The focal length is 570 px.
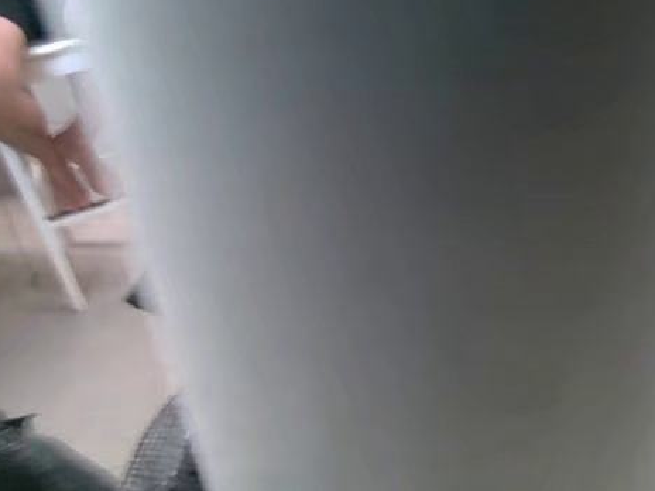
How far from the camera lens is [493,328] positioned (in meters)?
0.050

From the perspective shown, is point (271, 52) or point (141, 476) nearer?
point (271, 52)

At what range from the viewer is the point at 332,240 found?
4.9cm

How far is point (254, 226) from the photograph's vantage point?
0.051 meters

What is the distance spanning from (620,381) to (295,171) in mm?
36

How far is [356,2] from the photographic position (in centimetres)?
4.2

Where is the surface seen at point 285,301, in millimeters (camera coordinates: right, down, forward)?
(-4, 5, 53)

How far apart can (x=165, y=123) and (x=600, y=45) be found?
0.036 meters

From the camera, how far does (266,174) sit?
4.9cm

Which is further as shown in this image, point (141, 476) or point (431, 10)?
point (141, 476)

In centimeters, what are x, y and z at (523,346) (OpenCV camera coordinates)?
(1.8, 0.9, 5.1)

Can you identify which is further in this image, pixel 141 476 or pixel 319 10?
pixel 141 476

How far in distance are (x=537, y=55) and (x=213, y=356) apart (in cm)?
4.2

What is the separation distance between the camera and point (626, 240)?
0.153 feet

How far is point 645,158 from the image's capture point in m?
0.044

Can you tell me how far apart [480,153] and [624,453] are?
36mm

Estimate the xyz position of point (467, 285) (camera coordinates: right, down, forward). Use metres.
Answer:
(0.012, 0.003, 0.049)

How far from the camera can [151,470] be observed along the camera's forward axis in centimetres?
6.8

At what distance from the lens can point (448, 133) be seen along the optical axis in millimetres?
44
